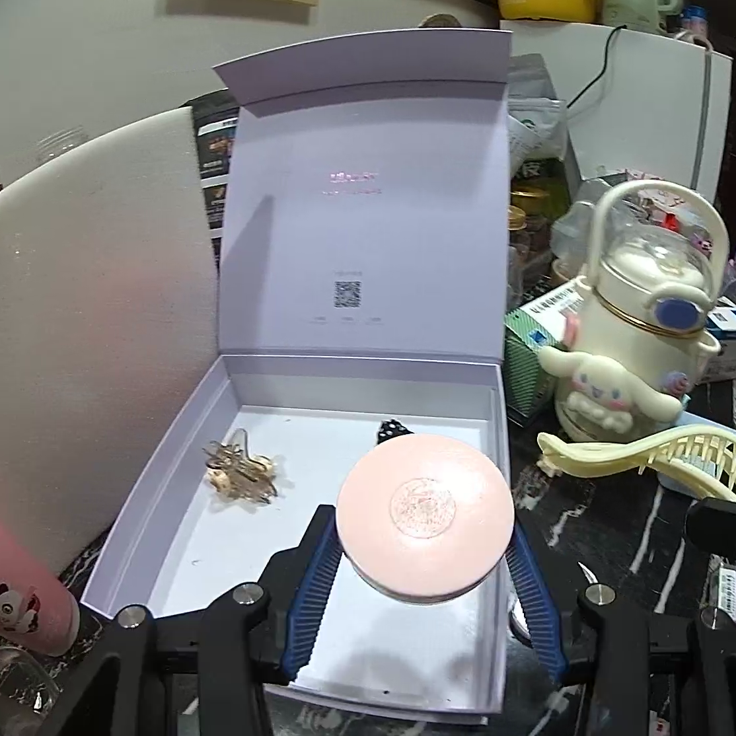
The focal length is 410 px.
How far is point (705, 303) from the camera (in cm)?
17.6
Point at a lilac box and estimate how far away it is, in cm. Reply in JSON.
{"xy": [364, 273], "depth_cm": 27.6}
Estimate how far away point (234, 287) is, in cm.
28.8
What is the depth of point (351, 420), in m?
0.321
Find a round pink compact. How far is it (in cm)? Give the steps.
Location: (423, 508)
Edges: (349, 473), (497, 562)
Apparent size = sqrt((497 - 349)**2 + (562 - 473)**2) = 173 px
Actual size ~ 4.9 cm
Depth = focal length * actual size / apparent size = 410 * 4.9 / 173 = 11.6 cm
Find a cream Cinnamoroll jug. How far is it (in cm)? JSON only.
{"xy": [639, 347], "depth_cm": 21.3}
